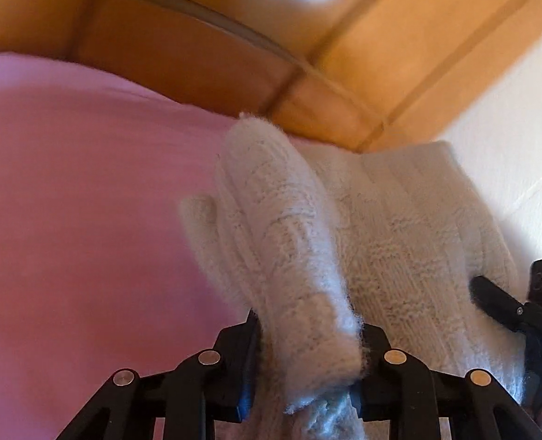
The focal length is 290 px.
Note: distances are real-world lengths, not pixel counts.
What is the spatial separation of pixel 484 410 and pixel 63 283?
0.757ft

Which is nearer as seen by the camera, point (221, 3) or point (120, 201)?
point (120, 201)

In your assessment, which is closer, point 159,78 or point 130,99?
point 130,99

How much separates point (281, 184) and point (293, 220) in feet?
0.067

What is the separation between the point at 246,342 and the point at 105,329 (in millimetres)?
129

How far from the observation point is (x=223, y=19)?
0.363 metres

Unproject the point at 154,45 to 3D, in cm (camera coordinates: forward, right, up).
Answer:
(35.2, -18.2, 26.2)

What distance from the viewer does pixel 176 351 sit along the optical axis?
18.2 cm

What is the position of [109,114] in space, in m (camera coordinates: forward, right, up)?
(0.297, -0.200, 0.130)

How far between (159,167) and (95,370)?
218 mm

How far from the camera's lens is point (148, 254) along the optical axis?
22.3cm

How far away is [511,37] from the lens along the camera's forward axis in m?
0.574

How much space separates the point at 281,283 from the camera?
100 millimetres

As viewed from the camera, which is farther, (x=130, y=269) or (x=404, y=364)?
(x=130, y=269)

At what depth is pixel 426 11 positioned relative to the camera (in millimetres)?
448

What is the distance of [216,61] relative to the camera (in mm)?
427

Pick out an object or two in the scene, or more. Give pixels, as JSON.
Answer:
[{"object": "cream knitted garment", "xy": [349, 239]}, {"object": "pink sheet", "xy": [47, 226]}]

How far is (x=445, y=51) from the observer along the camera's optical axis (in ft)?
1.921
